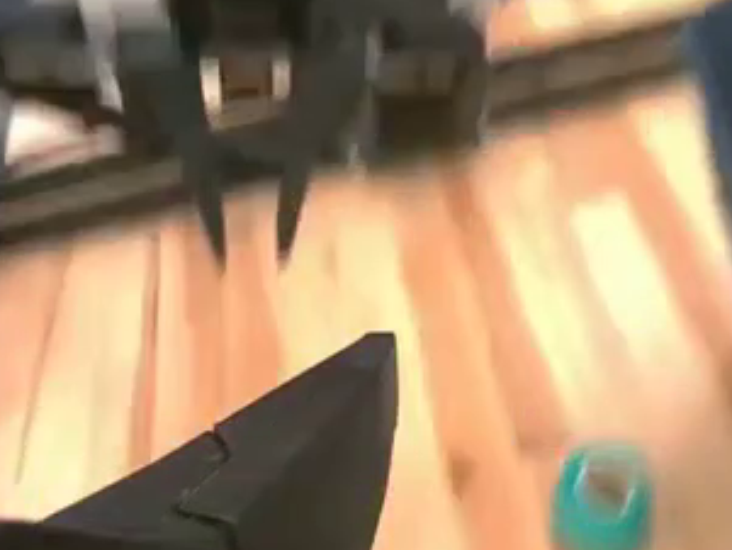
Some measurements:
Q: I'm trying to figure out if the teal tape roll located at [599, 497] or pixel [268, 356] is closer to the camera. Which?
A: The teal tape roll located at [599, 497].
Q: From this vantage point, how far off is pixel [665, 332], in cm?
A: About 50.1 cm.
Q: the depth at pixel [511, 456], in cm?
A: About 47.9 cm.
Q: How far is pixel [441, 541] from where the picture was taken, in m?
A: About 0.460 m.
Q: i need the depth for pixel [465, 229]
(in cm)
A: About 59.7 cm.
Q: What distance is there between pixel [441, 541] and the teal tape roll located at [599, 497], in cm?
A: About 10.2 cm.
